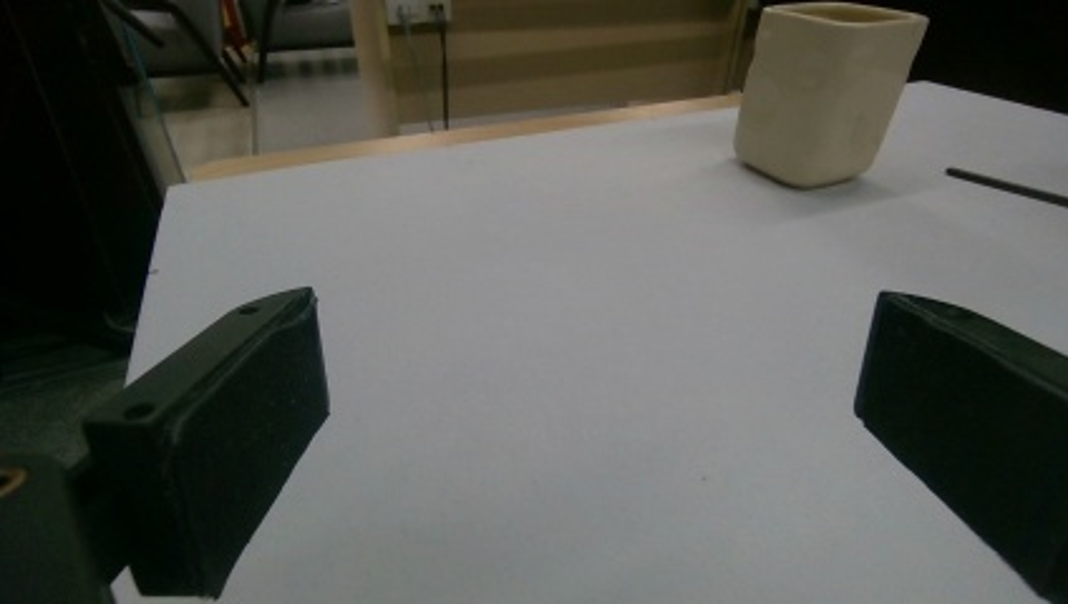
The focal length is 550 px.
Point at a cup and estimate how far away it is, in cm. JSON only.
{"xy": [827, 86], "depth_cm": 34.2}
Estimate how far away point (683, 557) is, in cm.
16.7
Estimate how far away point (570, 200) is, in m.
0.37
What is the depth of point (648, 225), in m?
0.34
